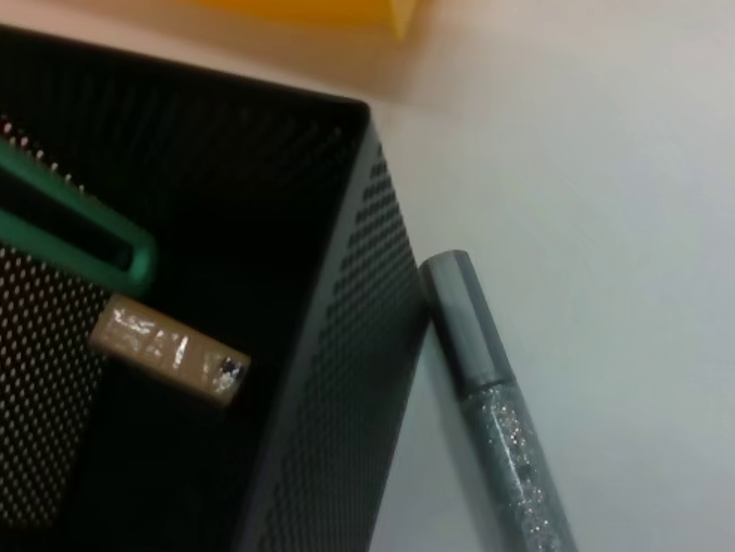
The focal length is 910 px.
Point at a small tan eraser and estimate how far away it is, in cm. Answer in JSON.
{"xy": [147, 338], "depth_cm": 19.1}
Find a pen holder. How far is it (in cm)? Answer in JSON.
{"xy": [199, 533], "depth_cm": 20.6}
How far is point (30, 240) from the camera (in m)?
0.168
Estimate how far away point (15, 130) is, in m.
0.173
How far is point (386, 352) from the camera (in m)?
0.179
